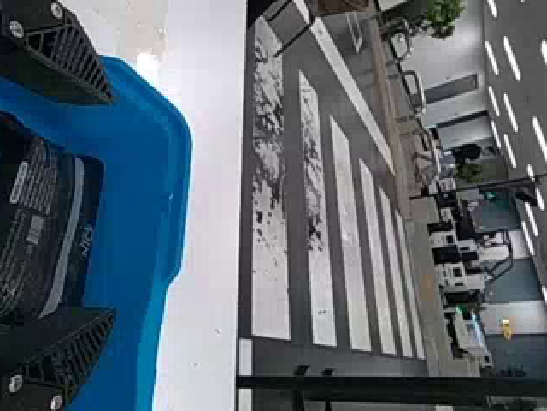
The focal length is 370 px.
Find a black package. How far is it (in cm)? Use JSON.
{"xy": [19, 247], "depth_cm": 18.8}
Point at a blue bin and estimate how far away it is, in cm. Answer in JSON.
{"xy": [132, 132], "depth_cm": 26.6}
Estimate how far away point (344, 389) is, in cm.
127.5
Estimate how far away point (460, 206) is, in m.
6.88
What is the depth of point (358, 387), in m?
1.24
